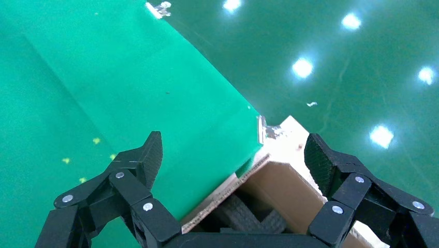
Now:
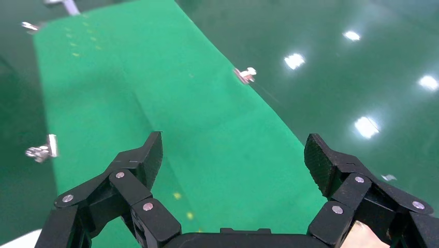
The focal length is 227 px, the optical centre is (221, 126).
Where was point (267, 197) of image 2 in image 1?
[189, 128]
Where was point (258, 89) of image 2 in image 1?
[174, 23]
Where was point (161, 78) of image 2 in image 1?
[58, 16]
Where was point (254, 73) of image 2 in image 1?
[170, 6]
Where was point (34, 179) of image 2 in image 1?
out of view
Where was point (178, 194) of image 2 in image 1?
[98, 138]
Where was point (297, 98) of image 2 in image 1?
[214, 30]
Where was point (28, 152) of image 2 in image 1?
out of view
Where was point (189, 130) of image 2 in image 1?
[100, 72]
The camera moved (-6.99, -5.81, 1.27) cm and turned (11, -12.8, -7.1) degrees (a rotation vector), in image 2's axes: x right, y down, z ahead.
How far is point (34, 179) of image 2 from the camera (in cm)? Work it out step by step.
Match in image 1: out of view, so can't triangulate
Estimated depth ≈ 57.6 cm
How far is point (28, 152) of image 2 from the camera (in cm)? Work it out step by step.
Match in image 1: out of view, so can't triangulate
Estimated depth ≈ 61.3 cm
